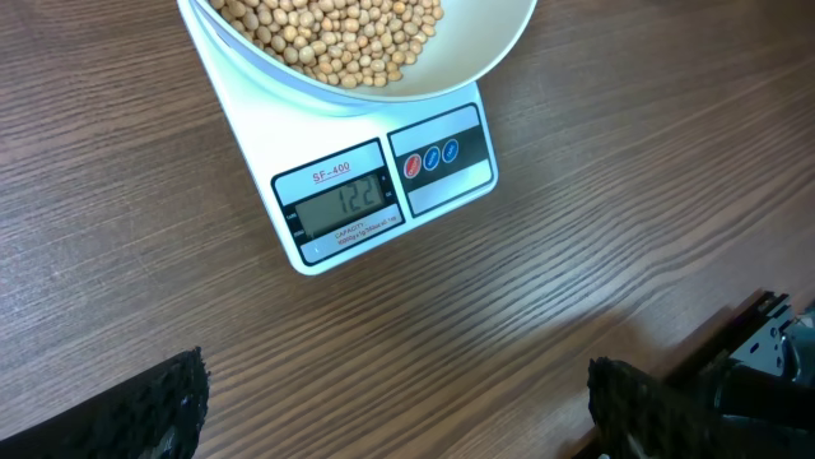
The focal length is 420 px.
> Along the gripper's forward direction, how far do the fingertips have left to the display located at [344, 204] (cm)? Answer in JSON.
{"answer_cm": 15.4}
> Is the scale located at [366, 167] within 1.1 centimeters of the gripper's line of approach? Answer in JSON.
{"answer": false}
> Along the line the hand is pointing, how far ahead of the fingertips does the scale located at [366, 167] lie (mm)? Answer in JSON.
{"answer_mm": 165}
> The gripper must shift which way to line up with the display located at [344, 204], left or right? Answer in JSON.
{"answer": "left"}
